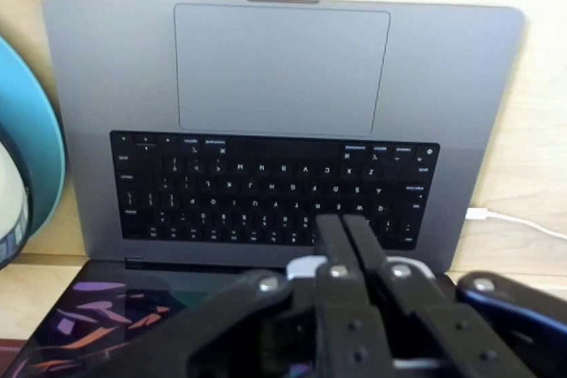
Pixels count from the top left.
Input: What's the camera depth reading for the keyboard near x=212, y=189?
Output: Around 445 mm.
Input: Can you tell how far the trackpad near x=279, y=65 is from the camera?
Output: Around 389 mm.
Input: How wide is the trackpad near x=279, y=65 where the fingers would close on it?
Output: Around 97 mm.
Input: What's the span of the trackpad near x=279, y=65 along its longest direction?
Output: Around 158 mm.
